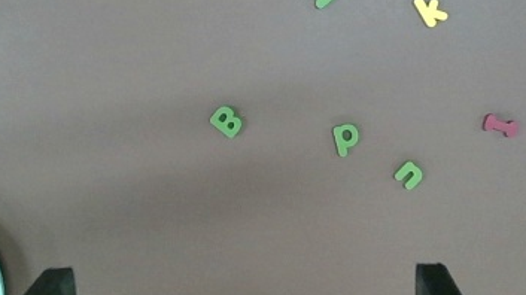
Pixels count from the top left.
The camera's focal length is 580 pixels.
How far are you from the green letter seen at 224,118? Measure from the fingertips. Tell me briefly.
Something like 44.7 cm.
